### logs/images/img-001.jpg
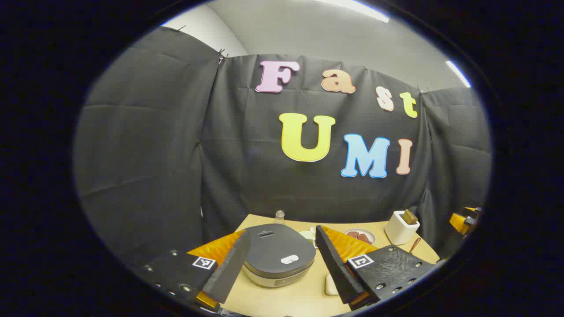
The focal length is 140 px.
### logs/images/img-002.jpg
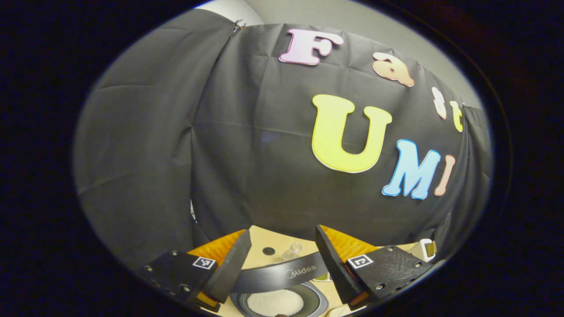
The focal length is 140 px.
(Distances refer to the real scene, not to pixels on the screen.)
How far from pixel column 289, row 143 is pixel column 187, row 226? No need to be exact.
30 inches
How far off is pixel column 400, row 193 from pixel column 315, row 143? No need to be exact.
21 inches
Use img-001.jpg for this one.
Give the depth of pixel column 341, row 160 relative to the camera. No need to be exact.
34 inches
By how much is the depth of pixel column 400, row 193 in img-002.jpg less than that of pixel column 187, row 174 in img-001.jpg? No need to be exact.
10 inches
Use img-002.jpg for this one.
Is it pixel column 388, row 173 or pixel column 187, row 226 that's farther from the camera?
Pixel column 187, row 226
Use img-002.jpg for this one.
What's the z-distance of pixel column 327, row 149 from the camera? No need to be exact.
21 inches
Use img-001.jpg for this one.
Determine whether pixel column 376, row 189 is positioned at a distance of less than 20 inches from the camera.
No
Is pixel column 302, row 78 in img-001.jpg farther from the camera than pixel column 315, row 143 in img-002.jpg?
Yes
